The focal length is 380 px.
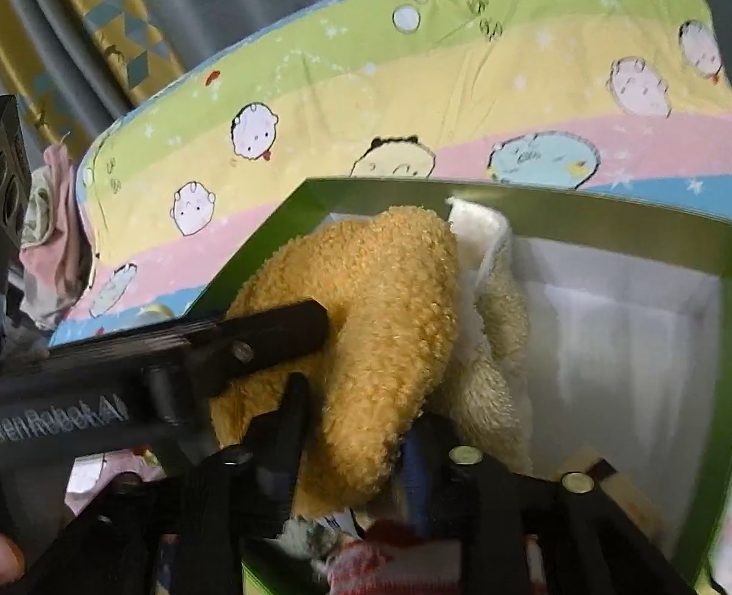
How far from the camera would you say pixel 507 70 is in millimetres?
311

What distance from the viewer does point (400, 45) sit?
33.2cm

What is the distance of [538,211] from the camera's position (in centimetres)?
16.4

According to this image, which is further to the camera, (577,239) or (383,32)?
(383,32)

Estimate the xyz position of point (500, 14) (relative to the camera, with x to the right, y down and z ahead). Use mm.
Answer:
(141, -288, 288)

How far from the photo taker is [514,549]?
51mm

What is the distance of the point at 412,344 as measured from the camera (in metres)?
0.096

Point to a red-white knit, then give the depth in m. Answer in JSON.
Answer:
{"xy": [387, 589], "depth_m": 0.075}

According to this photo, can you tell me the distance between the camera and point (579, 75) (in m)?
0.287

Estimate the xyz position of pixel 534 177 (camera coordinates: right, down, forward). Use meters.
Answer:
(0.133, -0.093, 0.264)

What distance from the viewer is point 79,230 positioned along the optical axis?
1.713ft

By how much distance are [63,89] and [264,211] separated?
0.831 metres

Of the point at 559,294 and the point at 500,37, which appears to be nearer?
the point at 559,294

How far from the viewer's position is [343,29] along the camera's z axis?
0.336 m

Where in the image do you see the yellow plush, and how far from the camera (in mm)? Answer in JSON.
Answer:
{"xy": [380, 322], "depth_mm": 102}

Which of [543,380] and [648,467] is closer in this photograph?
[648,467]

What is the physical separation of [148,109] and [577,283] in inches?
23.04

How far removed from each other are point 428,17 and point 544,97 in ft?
0.485

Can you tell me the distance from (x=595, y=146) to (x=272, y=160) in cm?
33.9
